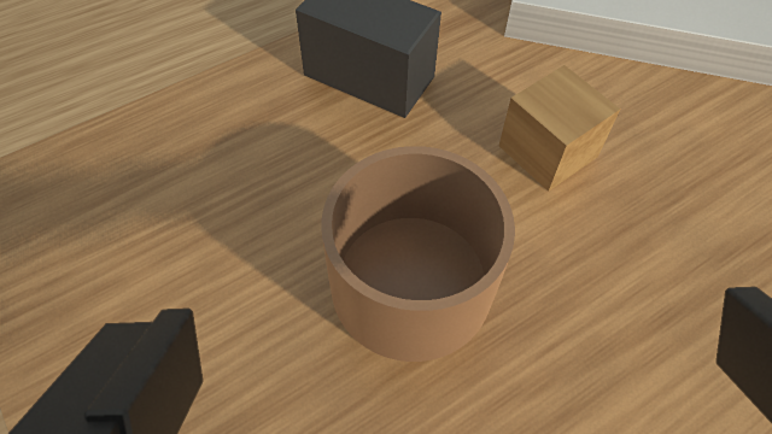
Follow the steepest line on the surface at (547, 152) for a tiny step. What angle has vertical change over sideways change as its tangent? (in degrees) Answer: 90
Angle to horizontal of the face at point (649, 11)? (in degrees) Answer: 0
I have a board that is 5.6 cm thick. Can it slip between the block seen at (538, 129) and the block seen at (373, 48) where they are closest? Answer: no
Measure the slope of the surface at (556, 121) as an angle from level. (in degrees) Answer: 0
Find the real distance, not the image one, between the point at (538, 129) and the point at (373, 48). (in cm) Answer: 6.4
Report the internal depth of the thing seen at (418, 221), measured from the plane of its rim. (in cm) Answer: 3.5
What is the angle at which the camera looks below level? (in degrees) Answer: 58
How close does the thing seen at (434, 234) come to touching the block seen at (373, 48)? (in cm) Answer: 4.4
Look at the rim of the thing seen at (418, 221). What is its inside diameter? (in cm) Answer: 4.7
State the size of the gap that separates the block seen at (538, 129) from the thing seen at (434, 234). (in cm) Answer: 3.6
